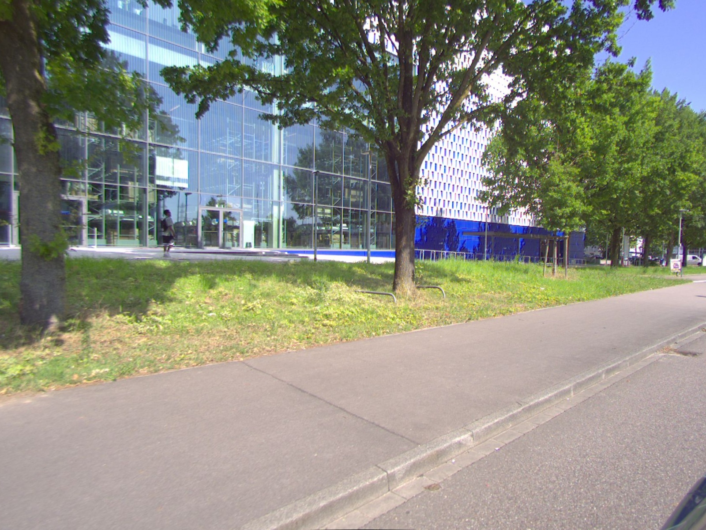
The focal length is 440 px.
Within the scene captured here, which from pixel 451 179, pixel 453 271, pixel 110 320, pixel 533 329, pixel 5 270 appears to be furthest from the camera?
pixel 451 179

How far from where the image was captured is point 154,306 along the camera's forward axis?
832cm

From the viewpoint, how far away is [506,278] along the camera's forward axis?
51.9 ft

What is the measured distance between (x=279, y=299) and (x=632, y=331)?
23.3 ft

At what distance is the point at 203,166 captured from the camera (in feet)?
79.7

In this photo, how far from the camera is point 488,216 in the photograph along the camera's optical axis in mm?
45586

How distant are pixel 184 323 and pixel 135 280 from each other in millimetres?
3918

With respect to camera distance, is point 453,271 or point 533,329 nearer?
point 533,329

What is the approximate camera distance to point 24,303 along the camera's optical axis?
608 centimetres

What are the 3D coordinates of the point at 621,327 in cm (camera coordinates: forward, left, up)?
(860, -536, -119)

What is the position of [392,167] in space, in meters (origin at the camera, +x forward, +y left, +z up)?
(12.17, -1.12, 2.61)

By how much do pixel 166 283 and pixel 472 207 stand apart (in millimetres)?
37421

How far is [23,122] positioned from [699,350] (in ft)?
35.4

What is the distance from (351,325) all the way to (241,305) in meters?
2.58

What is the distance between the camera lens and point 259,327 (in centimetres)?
727

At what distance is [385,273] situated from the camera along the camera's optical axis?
15237 mm

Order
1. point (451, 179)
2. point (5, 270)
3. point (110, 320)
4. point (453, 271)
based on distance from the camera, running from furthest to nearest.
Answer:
point (451, 179) > point (453, 271) > point (110, 320) > point (5, 270)

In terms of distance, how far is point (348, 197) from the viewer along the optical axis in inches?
1759

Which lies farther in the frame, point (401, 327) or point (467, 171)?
point (467, 171)

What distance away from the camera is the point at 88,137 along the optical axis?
660cm

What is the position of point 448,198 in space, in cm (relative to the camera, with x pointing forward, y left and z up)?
(4039, -887, 598)

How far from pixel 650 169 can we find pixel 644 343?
2193 centimetres

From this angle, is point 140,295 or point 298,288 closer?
point 140,295
